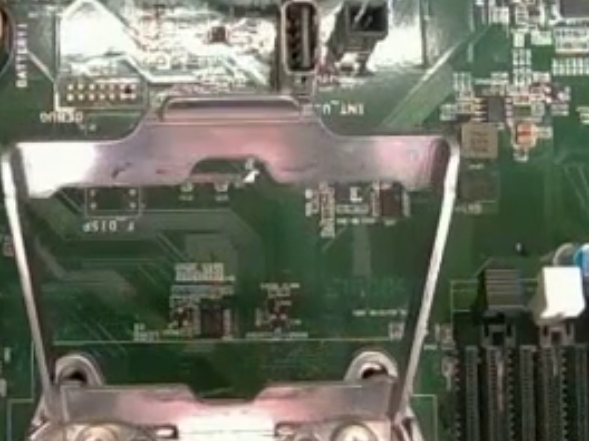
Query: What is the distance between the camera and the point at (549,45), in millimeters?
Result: approx. 181 millimeters
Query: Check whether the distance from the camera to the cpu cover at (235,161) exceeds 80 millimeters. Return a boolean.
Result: true
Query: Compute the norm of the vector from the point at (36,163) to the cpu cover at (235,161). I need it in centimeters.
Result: approx. 3.8 centimeters
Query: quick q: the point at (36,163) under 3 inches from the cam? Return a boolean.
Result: false
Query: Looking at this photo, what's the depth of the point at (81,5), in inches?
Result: approx. 6.7 inches
